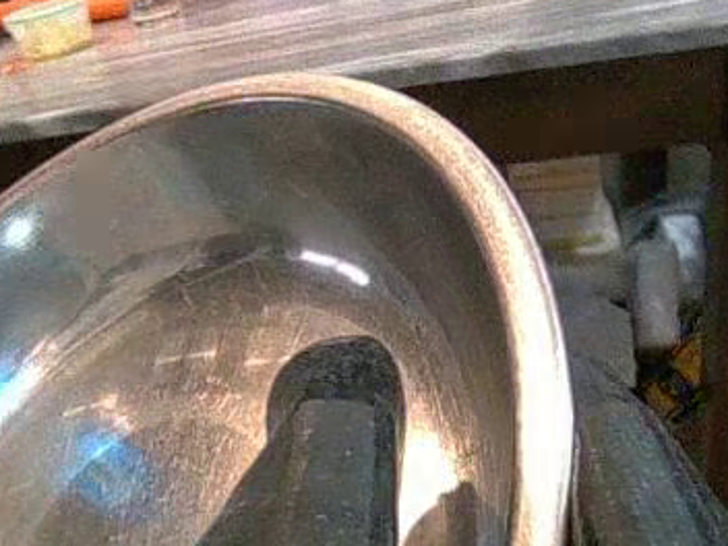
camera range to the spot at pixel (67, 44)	89.2 centimeters
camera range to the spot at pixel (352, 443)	7.3 centimeters
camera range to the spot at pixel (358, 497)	6.7 centimeters
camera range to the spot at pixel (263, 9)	91.2 centimeters
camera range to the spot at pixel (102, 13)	103.4 centimeters
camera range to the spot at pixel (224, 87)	14.6 centimeters
